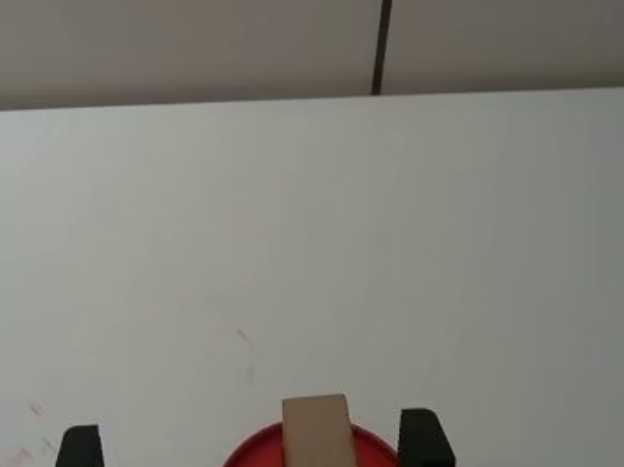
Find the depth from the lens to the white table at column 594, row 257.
Approximately 29.4 cm.
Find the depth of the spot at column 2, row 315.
Approximately 26.0 cm.
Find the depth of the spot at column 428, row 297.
Approximately 27.8 cm.
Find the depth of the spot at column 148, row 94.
Approximately 34.1 cm.
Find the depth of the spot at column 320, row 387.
Approximately 25.3 cm.
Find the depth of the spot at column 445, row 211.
Approximately 30.3 cm.
